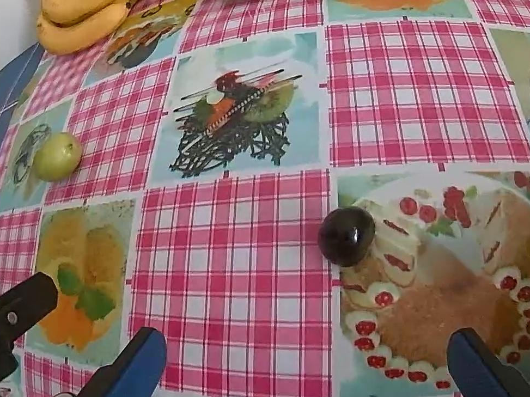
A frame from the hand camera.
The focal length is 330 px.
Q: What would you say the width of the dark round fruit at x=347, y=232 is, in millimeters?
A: 23 mm.
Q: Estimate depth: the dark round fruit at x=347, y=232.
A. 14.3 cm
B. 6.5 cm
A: A
